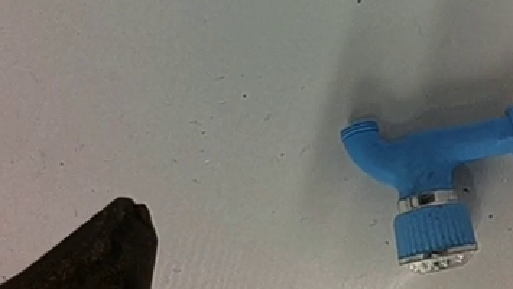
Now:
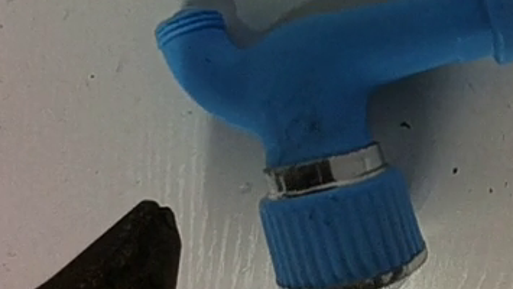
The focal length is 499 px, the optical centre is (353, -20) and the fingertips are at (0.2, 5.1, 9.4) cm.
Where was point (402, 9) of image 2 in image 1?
[472, 126]
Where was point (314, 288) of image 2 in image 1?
[426, 251]
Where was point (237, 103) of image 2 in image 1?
[388, 167]
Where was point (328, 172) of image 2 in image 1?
[434, 198]
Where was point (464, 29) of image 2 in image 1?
[501, 138]
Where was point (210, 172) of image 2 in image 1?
[352, 213]
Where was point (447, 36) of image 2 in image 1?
[493, 141]
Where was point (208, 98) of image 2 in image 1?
[369, 166]
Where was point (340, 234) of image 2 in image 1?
[442, 224]
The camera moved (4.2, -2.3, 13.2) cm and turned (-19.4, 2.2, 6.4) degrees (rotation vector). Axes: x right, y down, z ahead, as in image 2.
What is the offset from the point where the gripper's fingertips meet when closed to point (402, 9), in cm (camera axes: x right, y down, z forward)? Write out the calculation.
Same point in image 1: (472, 126)
Lens distortion: too large to triangulate
Estimated depth ≈ 11.8 cm
Right of the camera = (x - centre x) * depth / focal length = (402 - 353) * 11.8 / 499 = 1.2 cm
Down from the camera = (y - centre y) * depth / focal length = (9 - (-20)) * 11.8 / 499 = 0.7 cm
From the fingertips = (right, down, depth) - fingertips = (1.2, 0.7, 11.8) - (0.2, 5.1, 9.4) = (1.0, -4.4, 2.4) cm
Is that point where the fingertips would close? no
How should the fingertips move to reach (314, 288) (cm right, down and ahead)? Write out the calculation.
Same point in image 1: (426, 251)
Lens distortion: noticeable, but triangulation still works here
Without the rotation = (426, 251) rotated by (19.4, -2.2, -6.4) degrees = (417, 52)
Shift in y = 52 - 288 = -236 px
Pixels from centre = 52 - (-20) = 72 px
Depth = (focal length * move down - pixels from centre * move ahead) / shift = (499 * (-2.3) - 72 * 13.2) / (-236) = (-1147.7 - 950.4) / (-236) = -2098.1 / (-236) = 8.9 cm
Right of the camera ≈ -0.8 cm
Down from the camera ≈ 6.3 cm
From the fingertips = (right, down, depth) - fingertips = (-0.8, 6.3, 8.9) - (0.2, 5.1, 9.4) = (-1.0, 1.2, -0.5) cm
Is that point where the fingertips would close? yes
